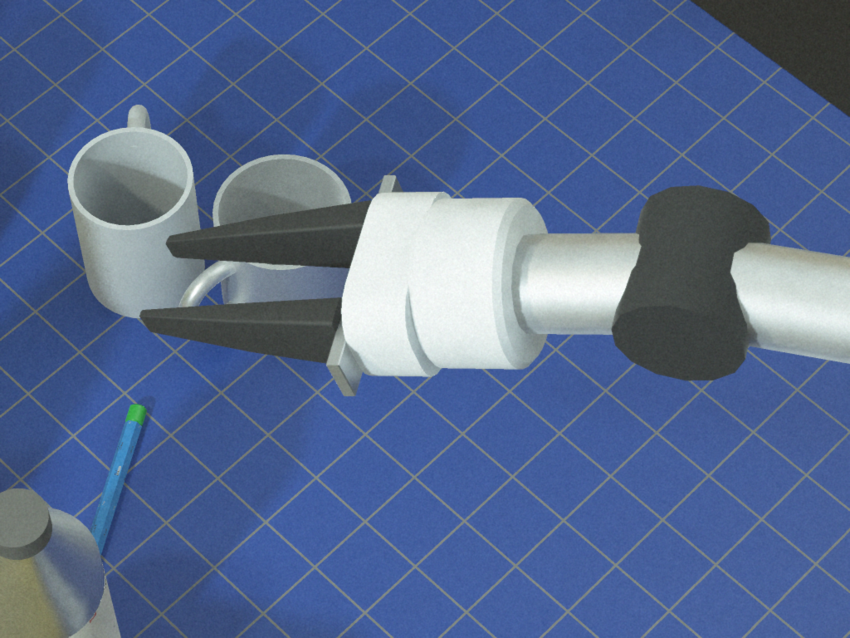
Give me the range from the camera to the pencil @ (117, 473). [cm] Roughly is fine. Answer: Close to 128 cm.
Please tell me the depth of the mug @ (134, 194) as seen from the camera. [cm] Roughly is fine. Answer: Maybe 135 cm.
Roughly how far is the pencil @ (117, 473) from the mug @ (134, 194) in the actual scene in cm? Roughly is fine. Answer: ~17 cm
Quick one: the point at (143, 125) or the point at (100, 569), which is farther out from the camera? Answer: I think the point at (143, 125).
